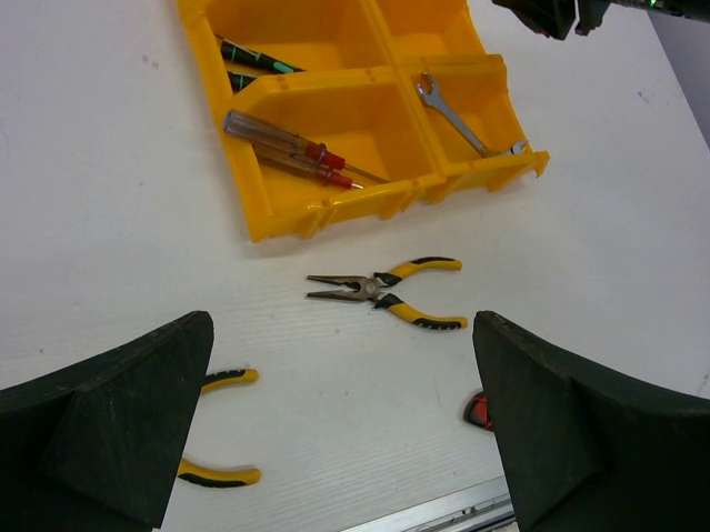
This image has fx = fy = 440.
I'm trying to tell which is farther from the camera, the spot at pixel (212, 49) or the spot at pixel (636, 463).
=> The spot at pixel (212, 49).
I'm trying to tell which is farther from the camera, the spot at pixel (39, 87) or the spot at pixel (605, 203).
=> The spot at pixel (605, 203).
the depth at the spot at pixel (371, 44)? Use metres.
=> About 0.434 m.
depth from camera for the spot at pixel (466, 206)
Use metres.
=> About 0.489 m.
